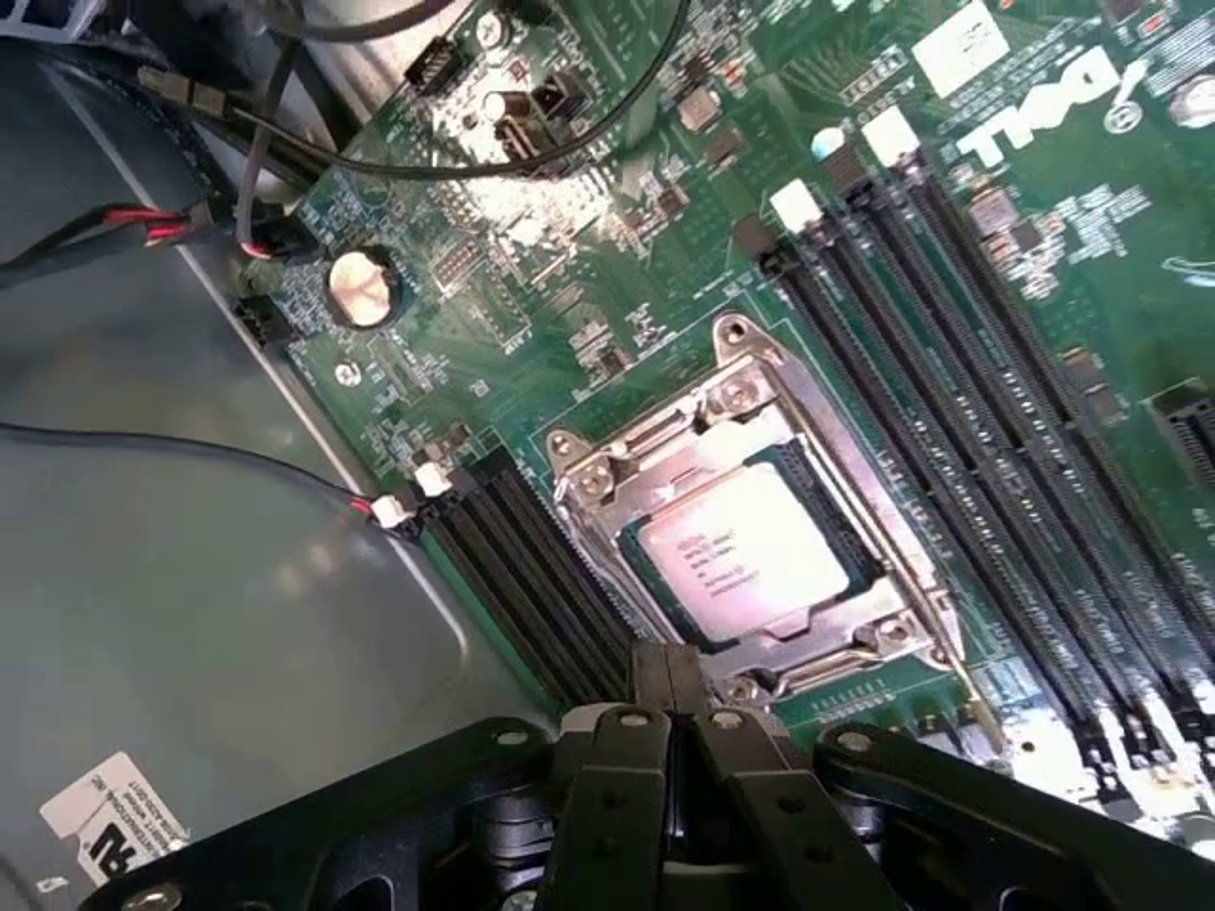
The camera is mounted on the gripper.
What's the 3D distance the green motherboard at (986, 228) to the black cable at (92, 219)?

approx. 7.8 inches

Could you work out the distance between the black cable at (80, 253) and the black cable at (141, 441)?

approx. 1.8 inches

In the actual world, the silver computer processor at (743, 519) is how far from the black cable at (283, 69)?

approx. 6.1 inches

